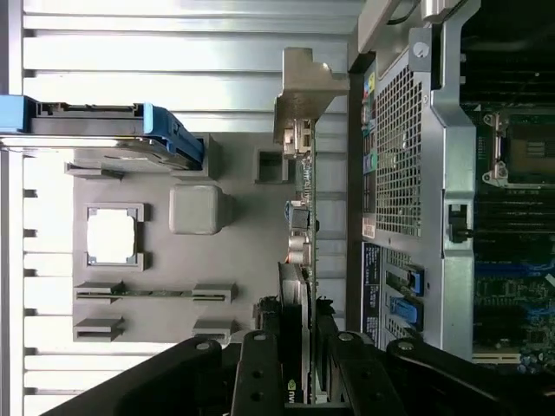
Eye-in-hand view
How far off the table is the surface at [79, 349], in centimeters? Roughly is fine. 0 centimetres
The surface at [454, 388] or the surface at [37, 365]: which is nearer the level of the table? The surface at [37, 365]
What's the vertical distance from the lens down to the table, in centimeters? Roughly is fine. 33 centimetres
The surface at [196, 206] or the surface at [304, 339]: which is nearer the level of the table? The surface at [196, 206]
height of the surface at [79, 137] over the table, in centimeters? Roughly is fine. 15 centimetres
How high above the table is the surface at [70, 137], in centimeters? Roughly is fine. 15 centimetres
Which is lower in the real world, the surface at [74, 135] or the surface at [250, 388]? The surface at [74, 135]
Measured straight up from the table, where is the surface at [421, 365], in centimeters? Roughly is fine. 24 centimetres
